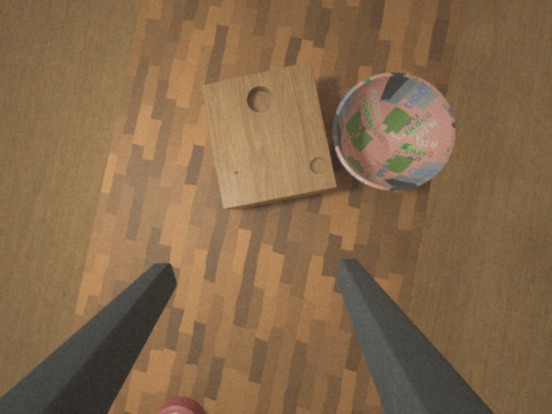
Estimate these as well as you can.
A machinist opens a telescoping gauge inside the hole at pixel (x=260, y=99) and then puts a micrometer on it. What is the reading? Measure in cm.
4.0
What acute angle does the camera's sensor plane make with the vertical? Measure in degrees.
87
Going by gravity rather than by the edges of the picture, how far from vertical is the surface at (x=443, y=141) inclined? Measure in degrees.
20
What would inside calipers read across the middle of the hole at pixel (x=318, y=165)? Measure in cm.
2.5
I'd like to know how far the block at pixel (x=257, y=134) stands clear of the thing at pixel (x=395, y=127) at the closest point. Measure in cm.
0.8
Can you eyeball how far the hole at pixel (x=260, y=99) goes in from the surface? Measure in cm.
1.2
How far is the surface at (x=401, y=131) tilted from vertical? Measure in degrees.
42
